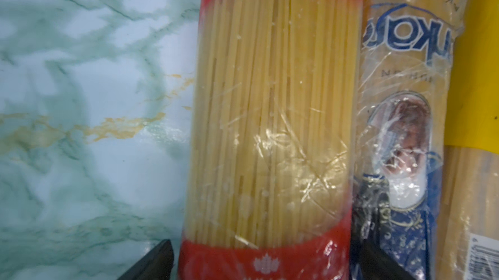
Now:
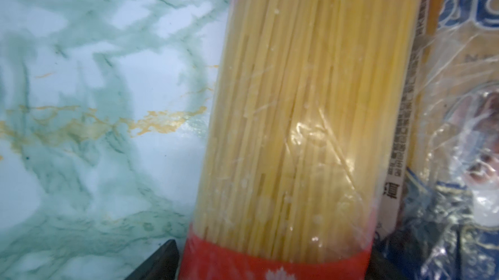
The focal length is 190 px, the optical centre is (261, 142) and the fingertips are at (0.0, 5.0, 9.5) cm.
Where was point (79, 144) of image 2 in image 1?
[28, 152]
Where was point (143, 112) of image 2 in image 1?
[99, 119]
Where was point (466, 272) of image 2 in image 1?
[383, 245]
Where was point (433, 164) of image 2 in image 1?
[361, 159]
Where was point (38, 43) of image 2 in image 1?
out of view
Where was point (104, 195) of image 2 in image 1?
[56, 203]
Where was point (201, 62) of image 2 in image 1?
[160, 71]
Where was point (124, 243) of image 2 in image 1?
[79, 250]
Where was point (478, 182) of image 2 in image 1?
[393, 173]
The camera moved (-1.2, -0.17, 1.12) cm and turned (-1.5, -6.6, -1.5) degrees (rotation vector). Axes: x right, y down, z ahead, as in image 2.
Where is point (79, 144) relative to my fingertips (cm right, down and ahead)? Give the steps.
Match in image 1: (28, 152)
Lens distortion: small
With the camera's turn undone = (28, 152) rotated by (1.5, 6.6, 1.5) degrees = (76, 141)
Parallax in x = 76 - 79 = -3 px, too small to triangulate
Depth by eye ~ 9.3 cm
Right of the camera = (x - centre x) * depth / focal length = (79 - 261) * 9.3 / 190 = -8.9 cm
Down from the camera = (y - centre y) * depth / focal length = (144 - 142) * 9.3 / 190 = 0.1 cm
Offset = (right, down, depth) - fingertips = (-8.9, 0.1, 9.3) - (0.0, 5.0, 9.5) = (-8.9, -4.9, -0.2) cm
Would closing now pinch that exact spot? no
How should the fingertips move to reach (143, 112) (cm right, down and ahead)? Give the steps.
Match in image 1: (99, 119)
Lens distortion: small
With the camera's turn undone = (99, 119) rotated by (1.5, 6.6, 1.5) degrees = (134, 112)
Parallax in x = 134 - 143 = -9 px, too small to triangulate
Depth by eye ~ 9.5 cm
Right of the camera = (x - centre x) * depth / focal length = (143 - 261) * 9.5 / 190 = -5.9 cm
Down from the camera = (y - centre y) * depth / focal length = (112 - 142) * 9.5 / 190 = -1.5 cm
Offset = (right, down, depth) - fingertips = (-5.9, -1.5, 9.5) - (0.0, 5.0, 9.5) = (-5.9, -6.5, 0.0) cm
Would closing now pinch that exact spot? no
